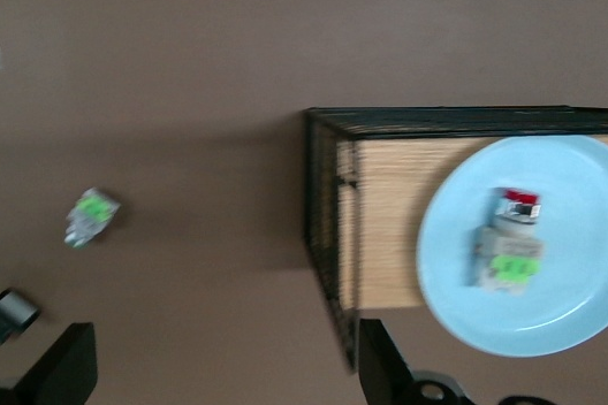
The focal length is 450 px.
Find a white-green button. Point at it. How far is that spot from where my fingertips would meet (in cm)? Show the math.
Where the fingertips would meet: pixel (230, 331), depth ≈ 16.4 cm
White-green button: pixel (91, 218), depth ≈ 49.0 cm
Forward = object depth - fingertip depth = 49.0 - 16.4 = 32.6 cm
Right of the fingertips ≈ -17.3 cm
Down from the fingertips ≈ -0.1 cm
Total distance = √(forward² + right² + down²) = √(32.6² + (-17.3)² + (-0.1)²) = 36.9 cm
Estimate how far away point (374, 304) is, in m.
0.37
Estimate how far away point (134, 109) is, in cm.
49.6
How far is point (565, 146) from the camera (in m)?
0.33
